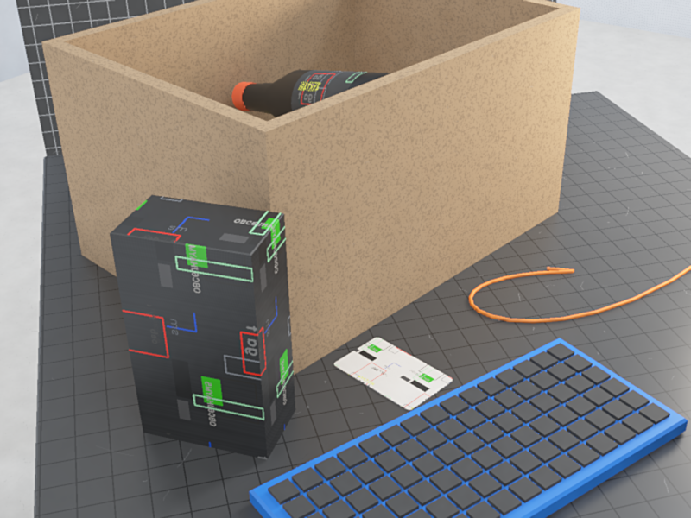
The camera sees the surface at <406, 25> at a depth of 41 inches.
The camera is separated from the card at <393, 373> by 30 inches.
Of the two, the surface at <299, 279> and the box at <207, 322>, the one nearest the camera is the box at <207, 322>.
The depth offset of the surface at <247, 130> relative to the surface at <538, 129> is -10 inches.
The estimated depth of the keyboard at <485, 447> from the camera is 26 inches.
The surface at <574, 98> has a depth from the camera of 51 inches.
